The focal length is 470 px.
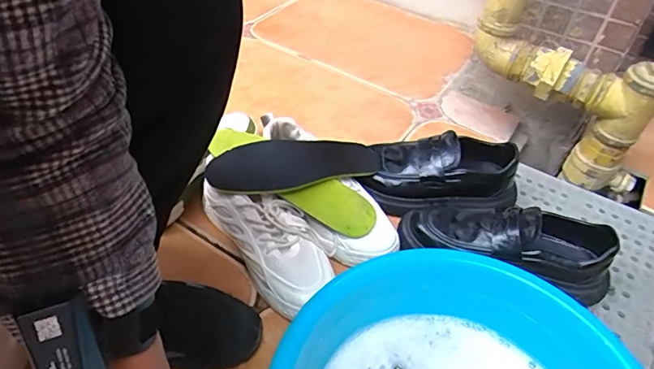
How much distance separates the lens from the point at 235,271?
2.142 feet

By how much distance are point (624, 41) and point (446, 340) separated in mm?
642

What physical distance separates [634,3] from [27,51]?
2.994 feet

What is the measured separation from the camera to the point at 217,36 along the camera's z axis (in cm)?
38.5

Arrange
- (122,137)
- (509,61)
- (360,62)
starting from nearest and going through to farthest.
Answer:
(122,137)
(509,61)
(360,62)

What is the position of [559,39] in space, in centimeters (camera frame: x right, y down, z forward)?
(45.3, -28.2, 91.0)

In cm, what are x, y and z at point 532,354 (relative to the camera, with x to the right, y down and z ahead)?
(23.0, 19.0, 52.3)

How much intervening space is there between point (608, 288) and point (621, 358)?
0.250m

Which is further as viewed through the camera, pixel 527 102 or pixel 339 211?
pixel 527 102

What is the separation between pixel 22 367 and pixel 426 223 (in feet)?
1.718

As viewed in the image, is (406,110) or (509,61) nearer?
(509,61)

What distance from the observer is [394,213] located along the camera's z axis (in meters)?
0.740

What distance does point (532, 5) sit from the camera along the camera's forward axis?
0.915 metres

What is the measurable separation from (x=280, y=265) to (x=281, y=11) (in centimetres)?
109.4

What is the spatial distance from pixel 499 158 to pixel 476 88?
35.9 cm

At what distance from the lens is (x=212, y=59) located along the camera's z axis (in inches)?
15.56

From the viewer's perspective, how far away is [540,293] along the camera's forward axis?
503 millimetres

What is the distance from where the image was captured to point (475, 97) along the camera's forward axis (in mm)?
1064

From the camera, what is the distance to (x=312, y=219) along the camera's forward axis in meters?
0.665

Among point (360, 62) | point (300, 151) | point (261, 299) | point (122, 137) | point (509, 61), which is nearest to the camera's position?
point (122, 137)

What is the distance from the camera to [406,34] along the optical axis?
1.358 meters

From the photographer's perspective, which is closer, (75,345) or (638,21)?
(75,345)

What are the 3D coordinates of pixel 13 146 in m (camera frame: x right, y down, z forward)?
(-0.168, -0.020, 0.250)
